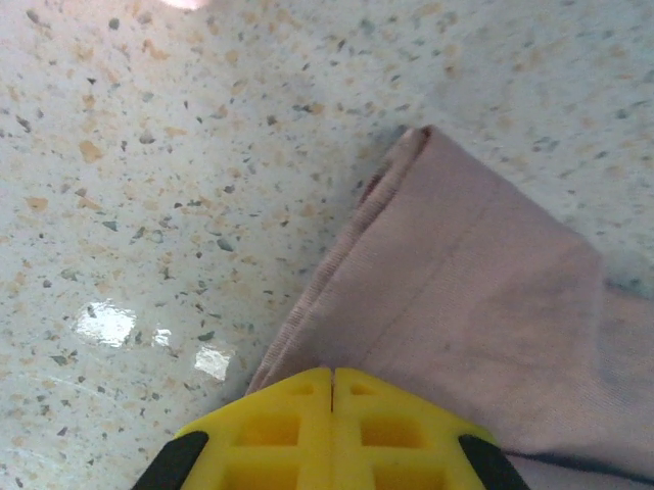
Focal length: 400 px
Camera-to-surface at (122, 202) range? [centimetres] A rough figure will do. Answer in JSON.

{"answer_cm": 9}

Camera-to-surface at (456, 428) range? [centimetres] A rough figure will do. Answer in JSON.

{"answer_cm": 6}

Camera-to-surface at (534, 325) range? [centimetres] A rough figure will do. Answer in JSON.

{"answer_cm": 11}

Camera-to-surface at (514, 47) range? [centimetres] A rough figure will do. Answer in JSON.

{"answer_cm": 10}

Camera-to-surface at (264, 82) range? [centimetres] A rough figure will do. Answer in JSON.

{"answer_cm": 9}

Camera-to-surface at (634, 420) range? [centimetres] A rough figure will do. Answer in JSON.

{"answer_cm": 12}

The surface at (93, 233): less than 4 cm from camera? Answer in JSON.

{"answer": false}

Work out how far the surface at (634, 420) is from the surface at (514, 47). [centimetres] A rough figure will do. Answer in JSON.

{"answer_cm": 11}

